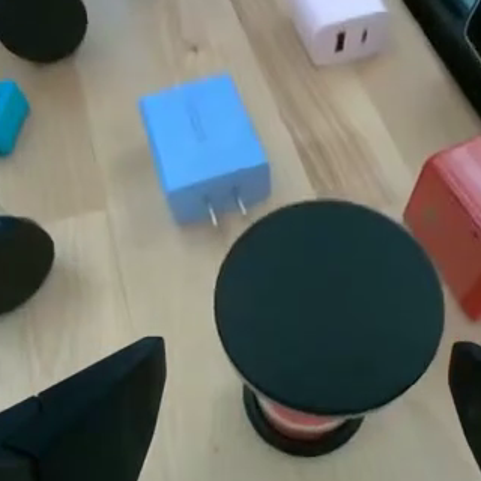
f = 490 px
the blue plug block grip opening:
4.4 cm
distance from camera to the blue plug block:
20.2 cm
